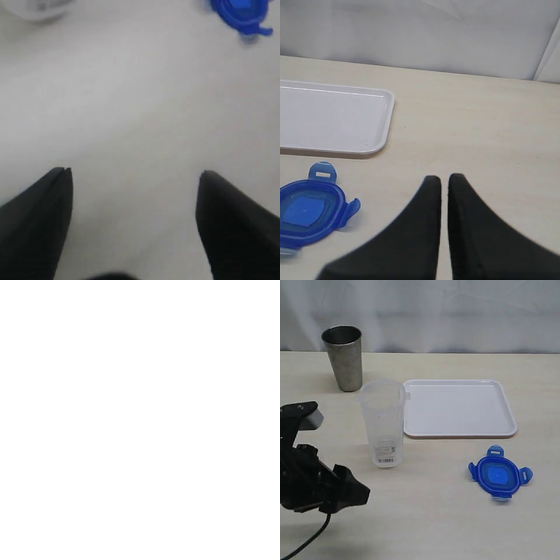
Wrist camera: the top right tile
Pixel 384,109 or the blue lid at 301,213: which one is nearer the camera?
blue lid at 301,213

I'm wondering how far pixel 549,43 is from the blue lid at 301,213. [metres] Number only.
0.628

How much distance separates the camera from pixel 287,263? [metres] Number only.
0.293

